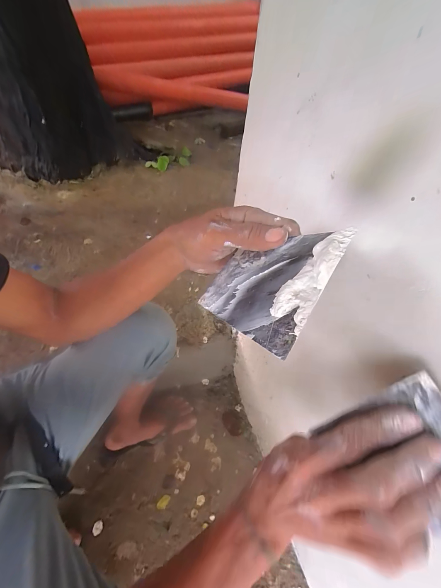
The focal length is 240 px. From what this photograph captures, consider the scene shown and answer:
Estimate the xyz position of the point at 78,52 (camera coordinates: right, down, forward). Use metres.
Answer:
(-0.467, -0.796, 0.785)

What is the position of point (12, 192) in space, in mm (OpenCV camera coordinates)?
(-752, -366, 859)

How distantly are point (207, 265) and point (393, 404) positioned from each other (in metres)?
0.198

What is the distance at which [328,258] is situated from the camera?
148 millimetres

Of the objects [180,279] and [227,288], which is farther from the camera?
[180,279]

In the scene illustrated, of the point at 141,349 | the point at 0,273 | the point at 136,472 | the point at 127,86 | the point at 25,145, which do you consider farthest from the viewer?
the point at 127,86

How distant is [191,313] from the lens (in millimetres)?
594

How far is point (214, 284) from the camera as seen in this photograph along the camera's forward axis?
211mm

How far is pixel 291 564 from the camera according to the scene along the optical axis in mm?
515

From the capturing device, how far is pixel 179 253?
0.822 feet

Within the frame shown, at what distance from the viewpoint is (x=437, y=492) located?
14.8cm

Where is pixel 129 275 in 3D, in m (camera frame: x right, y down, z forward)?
(-0.109, -0.022, 0.285)

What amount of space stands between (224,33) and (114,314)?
170.1 cm

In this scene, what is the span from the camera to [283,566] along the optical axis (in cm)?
51.0

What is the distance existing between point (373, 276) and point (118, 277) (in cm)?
27.0

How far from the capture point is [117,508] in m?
0.547

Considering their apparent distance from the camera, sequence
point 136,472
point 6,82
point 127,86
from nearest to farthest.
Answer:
point 136,472 < point 6,82 < point 127,86

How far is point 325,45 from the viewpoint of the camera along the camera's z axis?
0.168 m

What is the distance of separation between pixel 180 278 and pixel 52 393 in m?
0.404

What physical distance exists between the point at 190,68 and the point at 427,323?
5.799 feet

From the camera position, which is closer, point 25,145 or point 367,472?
point 367,472

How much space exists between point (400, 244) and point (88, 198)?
1007 millimetres
